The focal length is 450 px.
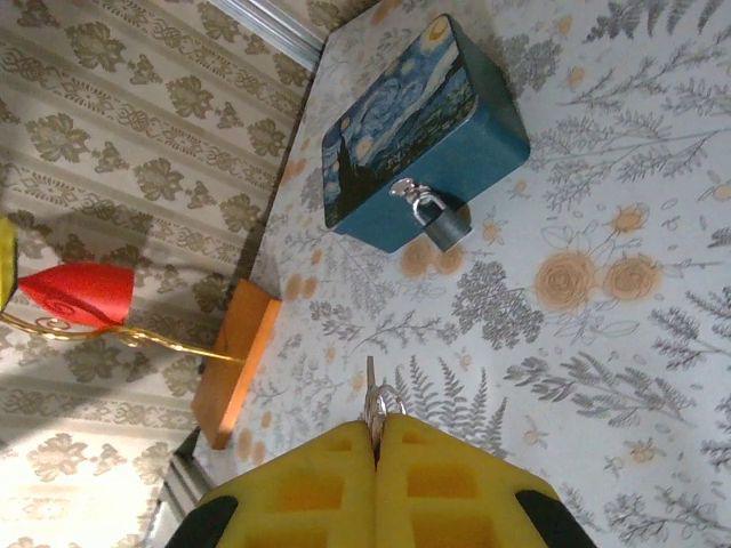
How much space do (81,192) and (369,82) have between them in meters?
0.430

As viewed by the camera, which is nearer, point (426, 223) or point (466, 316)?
point (466, 316)

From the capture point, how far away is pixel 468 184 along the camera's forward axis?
36.5 centimetres

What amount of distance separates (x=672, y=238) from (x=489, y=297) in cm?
12.5

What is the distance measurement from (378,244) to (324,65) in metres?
0.437

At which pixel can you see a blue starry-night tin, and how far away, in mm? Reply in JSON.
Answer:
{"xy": [411, 127], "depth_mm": 352}

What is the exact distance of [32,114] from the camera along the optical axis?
0.584 meters

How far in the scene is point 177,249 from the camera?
70.5cm

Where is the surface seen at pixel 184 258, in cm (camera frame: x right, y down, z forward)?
(-29.6, -2.4, 71.3)

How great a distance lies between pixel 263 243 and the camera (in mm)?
694

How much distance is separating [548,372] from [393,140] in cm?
21.3

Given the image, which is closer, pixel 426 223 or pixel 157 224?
pixel 426 223

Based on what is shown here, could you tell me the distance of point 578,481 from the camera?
0.827 ft

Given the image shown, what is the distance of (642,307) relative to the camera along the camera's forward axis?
0.255 metres

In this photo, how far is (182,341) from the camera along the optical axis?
2.356 ft

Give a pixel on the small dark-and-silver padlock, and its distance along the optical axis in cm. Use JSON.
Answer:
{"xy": [438, 225], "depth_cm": 36.7}

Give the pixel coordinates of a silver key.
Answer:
[370,394]

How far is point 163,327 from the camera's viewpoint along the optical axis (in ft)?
2.296

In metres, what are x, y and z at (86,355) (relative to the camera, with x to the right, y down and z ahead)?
(-0.408, 0.118, 0.638)

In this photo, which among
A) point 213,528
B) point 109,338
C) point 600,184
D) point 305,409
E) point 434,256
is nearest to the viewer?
point 213,528
